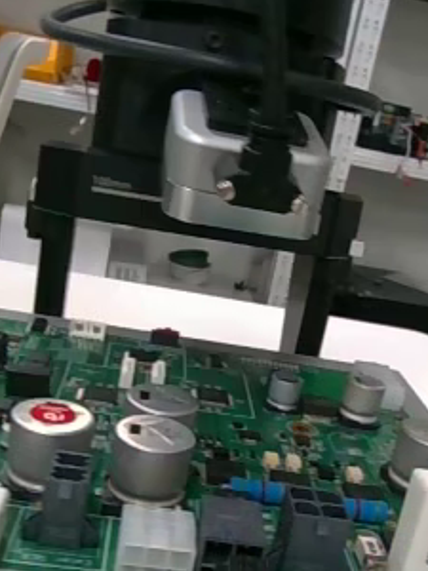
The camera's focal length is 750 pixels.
How far into the scene is the point at (212, 124), counting from the camera? (in inches)
=> approximately 7.5 inches
How far into the scene is the point at (225, 362), counting from the camera? (in inches)
=> approximately 10.4 inches
How far into the scene is the point at (381, 406), counting from the camera? (in inches)
=> approximately 9.9 inches
How far into the scene is the point at (263, 214), counting from the camera? (in inches)
=> approximately 7.3 inches
How far into the scene is the point at (421, 39), counting from the camera? (in inches)
=> approximately 110.8 inches
How far into the scene is the point at (396, 109), counting from the camera? (in inches)
=> approximately 104.0 inches
How far off is the point at (368, 248) from whoever took this picture? (in inches)
=> approximately 118.3 inches
In the actual world, the point at (421, 39) is how far from the point at (381, 406)? (in inches)
=> approximately 111.2 inches
